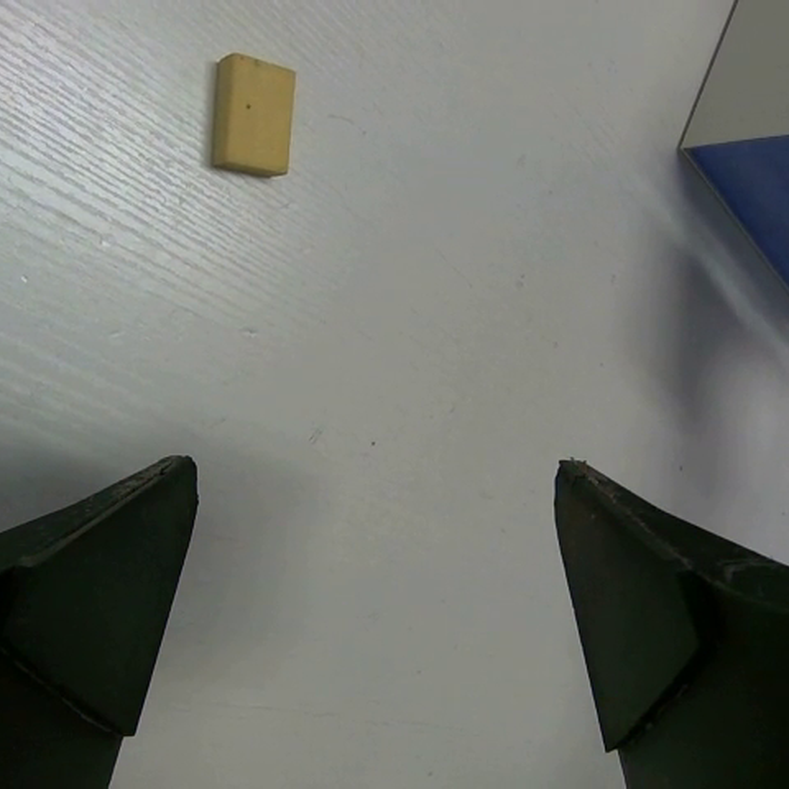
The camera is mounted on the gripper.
Check the length of the tan eraser-like block. Use centimetres. Answer in a sentence. Answer: The real-world length of the tan eraser-like block comes to approximately 3.4cm.
Quick one: is the tan eraser-like block under 1cm wide? Answer yes or no. Answer: No.
what depth is the tan eraser-like block at
Use centimetres. Answer in a sentence. Answer: Relative to the camera, the tan eraser-like block sits at a depth of 19.9cm.
